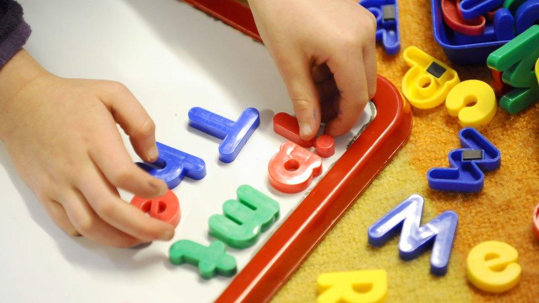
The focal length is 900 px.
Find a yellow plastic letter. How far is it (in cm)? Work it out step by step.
Location: (426, 79)
Endpoints: (410, 46), (439, 104)
Apparent size = sqrt((439 - 410)**2 + (104 - 46)**2) = 65 px
Physical size ~ 3.4 cm
Distance from the camera = focal length * physical size / apparent size = 900 * 3.4 / 65 = 47.1 cm
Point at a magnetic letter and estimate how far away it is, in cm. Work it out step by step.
Location: (417, 233)
Endpoints: (379, 220), (452, 244)
Apparent size = sqrt((452 - 379)**2 + (244 - 220)**2) = 77 px
Physical size ~ 3.5 cm
Distance from the camera = focal length * physical size / apparent size = 900 * 3.5 / 77 = 40.9 cm
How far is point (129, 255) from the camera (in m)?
0.415
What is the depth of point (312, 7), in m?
0.426
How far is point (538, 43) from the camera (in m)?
0.436
